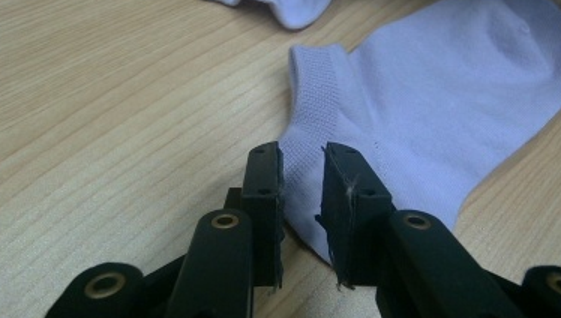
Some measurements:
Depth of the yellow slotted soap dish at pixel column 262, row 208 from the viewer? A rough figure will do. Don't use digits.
Can't see any yellow slotted soap dish.
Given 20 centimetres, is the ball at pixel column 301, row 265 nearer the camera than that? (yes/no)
Not in this picture.
Point to the worktop.
column 89, row 116
